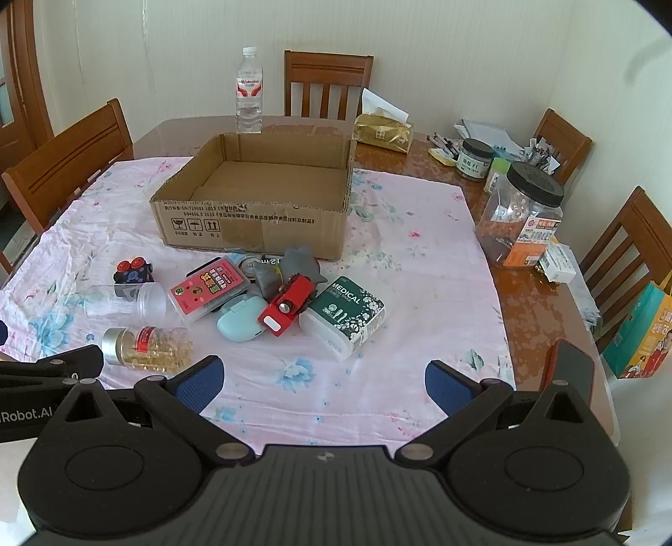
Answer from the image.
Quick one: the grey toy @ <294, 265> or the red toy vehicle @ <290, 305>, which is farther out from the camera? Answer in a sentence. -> Of the red toy vehicle @ <290, 305> and the grey toy @ <294, 265>, the one sitting further away is the grey toy.
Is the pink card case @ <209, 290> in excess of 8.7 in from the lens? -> yes
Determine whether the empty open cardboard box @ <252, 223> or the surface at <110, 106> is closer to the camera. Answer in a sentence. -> Depth-wise, of the empty open cardboard box @ <252, 223> and the surface at <110, 106>, the nearer is the empty open cardboard box @ <252, 223>.
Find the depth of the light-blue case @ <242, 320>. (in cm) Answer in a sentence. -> The light-blue case @ <242, 320> is at a depth of 30.7 cm.
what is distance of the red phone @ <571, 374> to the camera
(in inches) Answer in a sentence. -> The estimated depth of the red phone @ <571, 374> from the camera is 11.3 in.
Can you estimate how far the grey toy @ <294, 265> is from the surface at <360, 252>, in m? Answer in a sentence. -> The distance of the surface at <360, 252> from the grey toy @ <294, 265> is about 0.112 m.
